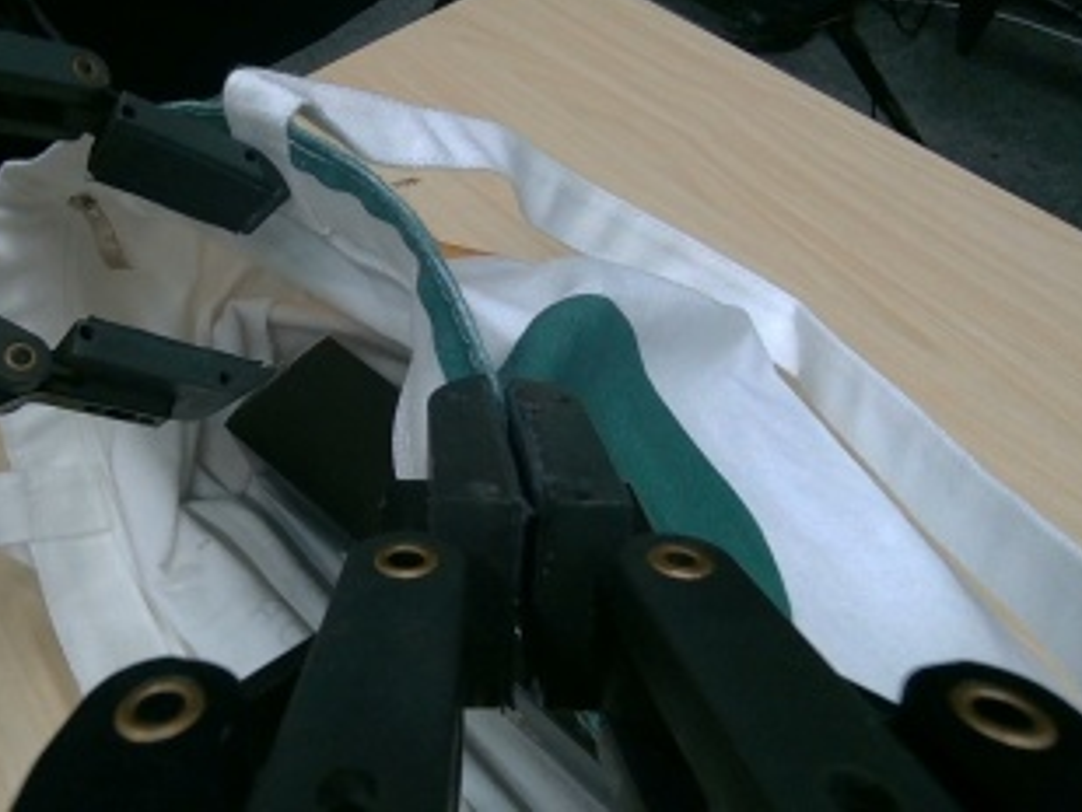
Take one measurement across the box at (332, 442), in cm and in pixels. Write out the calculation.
Real size ≈ 4.7 cm
Edge pixels: (290, 484), (392, 383)
Apparent size = √((392 − 290)² + (484 − 383)²) = 144 px
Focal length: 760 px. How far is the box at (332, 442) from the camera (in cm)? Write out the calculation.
Depth = focal length × real size ÷ apparent size = 760 × 4.7 ÷ 144 = 24.8 cm
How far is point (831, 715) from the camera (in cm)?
5.3
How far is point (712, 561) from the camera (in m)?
0.070
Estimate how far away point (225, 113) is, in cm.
17.0
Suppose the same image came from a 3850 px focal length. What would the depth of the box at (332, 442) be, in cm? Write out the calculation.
Depth = focal length × real size ÷ apparent size = 3850 × 4.7 ÷ 144 = 125.7 cm
